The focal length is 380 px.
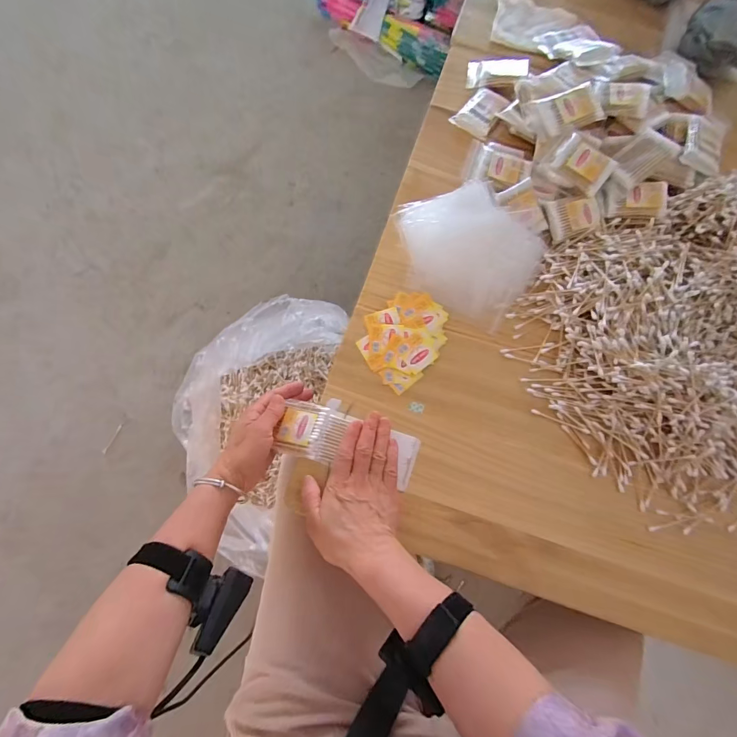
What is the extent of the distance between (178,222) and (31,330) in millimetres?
495

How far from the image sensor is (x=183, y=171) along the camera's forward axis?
3.889 ft

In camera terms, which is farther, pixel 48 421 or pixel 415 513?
pixel 48 421

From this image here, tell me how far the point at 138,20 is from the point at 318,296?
1.314 meters

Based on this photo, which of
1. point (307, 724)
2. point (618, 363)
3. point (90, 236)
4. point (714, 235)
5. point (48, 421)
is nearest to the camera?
point (307, 724)

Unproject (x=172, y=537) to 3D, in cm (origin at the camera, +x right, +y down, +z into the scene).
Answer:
(-17.6, 15.2, 33.9)

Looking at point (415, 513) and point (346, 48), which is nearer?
point (415, 513)

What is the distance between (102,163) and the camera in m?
1.198

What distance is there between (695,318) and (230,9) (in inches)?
69.49

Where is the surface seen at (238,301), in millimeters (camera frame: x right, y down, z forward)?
(-359, -184, 1041)

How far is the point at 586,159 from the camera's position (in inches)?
19.94

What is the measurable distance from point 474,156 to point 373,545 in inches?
20.39

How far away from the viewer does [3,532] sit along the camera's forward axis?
3.253 feet

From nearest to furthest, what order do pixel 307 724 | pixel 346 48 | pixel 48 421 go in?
pixel 307 724 < pixel 48 421 < pixel 346 48

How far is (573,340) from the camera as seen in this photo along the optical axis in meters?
0.469

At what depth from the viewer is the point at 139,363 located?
998mm

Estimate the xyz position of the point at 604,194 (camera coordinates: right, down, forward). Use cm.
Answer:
(32.7, -24.0, 52.1)

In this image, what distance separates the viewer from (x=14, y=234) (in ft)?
4.079

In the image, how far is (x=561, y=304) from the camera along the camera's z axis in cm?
48.2

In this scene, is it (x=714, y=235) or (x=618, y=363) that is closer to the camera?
(x=618, y=363)

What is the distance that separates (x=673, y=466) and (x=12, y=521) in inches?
56.72

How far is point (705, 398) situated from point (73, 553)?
3.782ft

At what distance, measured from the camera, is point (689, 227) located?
502 mm
